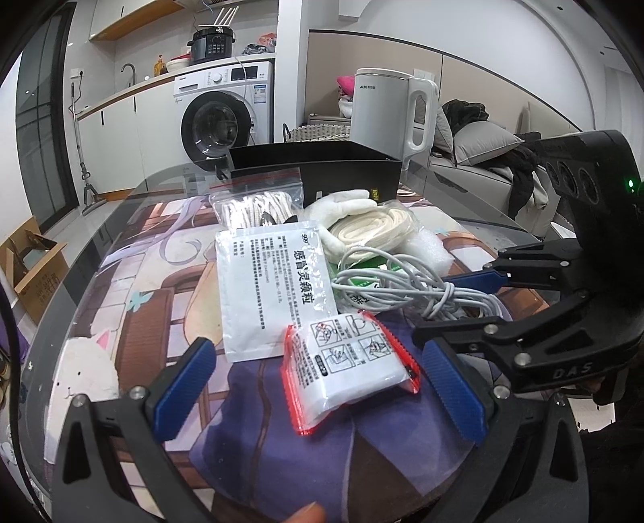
Operator: Pick the nearer of the spot at (294, 122) and the red-edged white packet at (350, 362). Tell me briefly.
Robot: The nearer one is the red-edged white packet at (350, 362).
Operator: what is distance of the white printed sachet at (273, 286) to the camera
(in mm) Tell me briefly.
Robot: Somewhere near 149 mm.
Operator: what is distance of the spot at (195, 266) to the camera
(in mm) Tell me briefly.
Robot: Close to 202 mm.
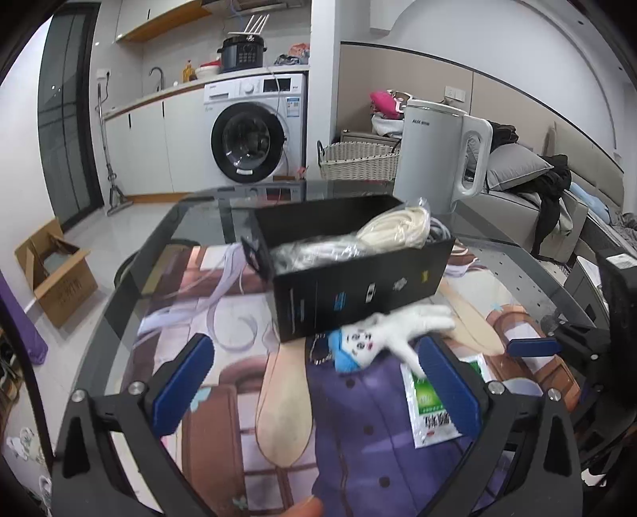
Operator: Pick the nearer of the spot at (270, 163) and the black box at (358, 286). Tell me briefly.
Robot: The nearer one is the black box at (358, 286).
Operator: what is distance of the spot at (344, 313) to the camera
(in mm) Tell me briefly.
Robot: Somewhere near 205 mm.
Operator: what is distance of the white electric kettle at (442, 159) to the camera
(in mm) Tell me briefly.
Robot: Close to 393 mm.
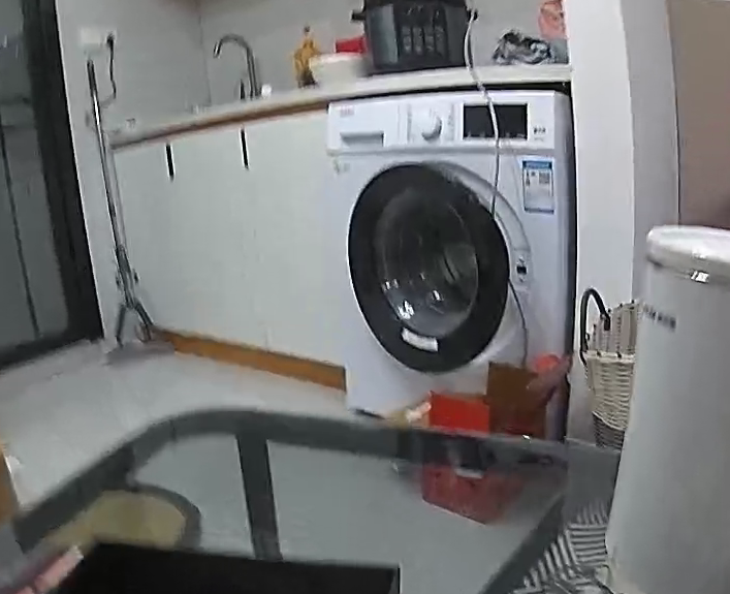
Operator: Pick the nearer of the spot at (103, 374) and the spot at (379, 331). Tell me briefly.
Robot: The nearer one is the spot at (379, 331).
Operator: what is distance of the spot at (529, 425) to the camera
(in mm) Tell me briefly.
Robot: Somewhere near 1363 mm.
Operator: what is distance of the spot at (564, 38) to the camera
(in mm) Tell me briefly.
Robot: Close to 1334 mm.
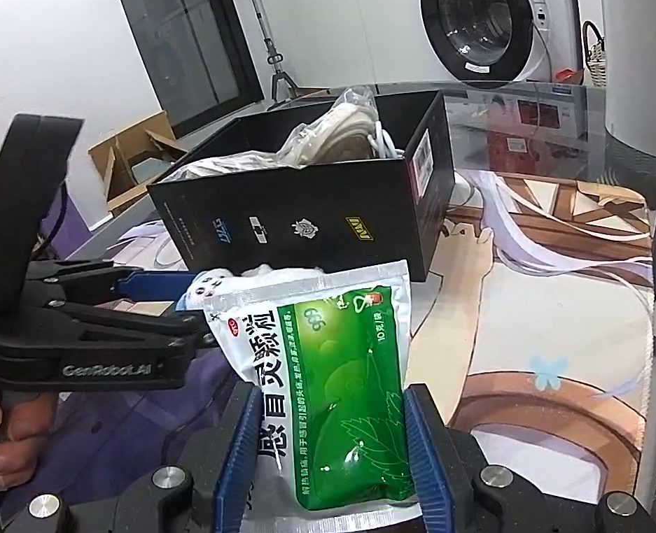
Operator: Pick the nearer of the box at (312, 219) and the spot at (169, 63). Tell me briefly.
Robot: The nearer one is the box at (312, 219).
Operator: what is distance of the spot at (43, 478) to the camera
(in mm) Tell me briefly.
Robot: Somewhere near 181 mm.
Operator: what is distance of the spot at (428, 431) to the camera
(in mm) Tell me briefly.
Robot: Close to 92 mm.
